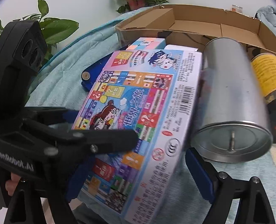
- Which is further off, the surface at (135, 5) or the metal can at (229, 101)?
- the surface at (135, 5)
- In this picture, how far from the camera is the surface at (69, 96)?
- 247 mm
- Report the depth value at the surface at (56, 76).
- 324 mm
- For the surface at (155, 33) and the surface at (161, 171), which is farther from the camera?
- the surface at (155, 33)
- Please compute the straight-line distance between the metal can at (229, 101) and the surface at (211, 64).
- 57 mm
